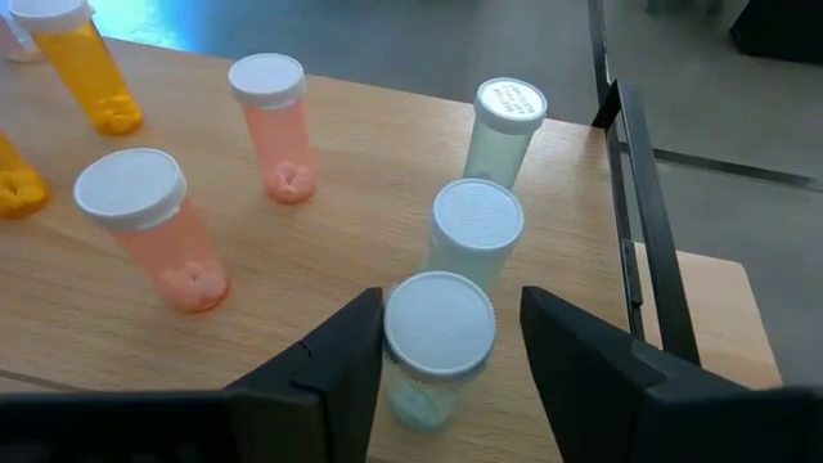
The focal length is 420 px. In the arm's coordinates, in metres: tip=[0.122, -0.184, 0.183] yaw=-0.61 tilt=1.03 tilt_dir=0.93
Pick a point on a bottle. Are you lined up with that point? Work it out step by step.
Bottle: at (55, 19)
Where the gripper would land if lowered vertically: (460, 303)
Gap right in the picture ≈ -0.154 m
Gap up in the picture ≈ 0.112 m
Picture right, in the arm's axes = (cos(yaw), sin(yaw)) = (cos(-0.61), sin(-0.61)) = (0.820, -0.573)
Picture up, in the arm's axes = (-sin(yaw), cos(yaw)) = (0.573, 0.820)
Move = gap right · picture right + gap up · picture up = -0.154 · (0.820, -0.573) + 0.112 · (0.573, 0.820) = (-0.062, 0.180) m
Target = tip + move = (0.122, -0.184) + (-0.062, 0.180) = (0.060, -0.004) m
Distance to move = √((-0.062)² + 0.180²) = 0.190 m
Lined up (within 0.02 m)? 0.190 ≥ 0.02, so no
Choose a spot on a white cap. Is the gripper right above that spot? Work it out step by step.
White cap: at (130, 187)
Where the gripper would land if lowered vertically: (460, 303)
Gap right in the picture ≈ -0.090 m
Gap up in the picture ≈ 0.025 m
Picture right, in the arm's axes = (cos(yaw), sin(yaw)) = (cos(-0.61), sin(-0.61)) = (0.820, -0.573)
Picture up, in the arm's axes = (-sin(yaw), cos(yaw)) = (0.573, 0.820)
Move = gap right · picture right + gap up · picture up = -0.090 · (0.820, -0.573) + 0.025 · (0.573, 0.820) = (-0.059, 0.072) m
Target = tip + move = (0.122, -0.184) + (-0.059, 0.072) = (0.063, -0.112) m
Distance to move = √((-0.059)² + 0.072²) = 0.093 m
Lined up (within 0.02 m)? 0.093 ≥ 0.02, so no
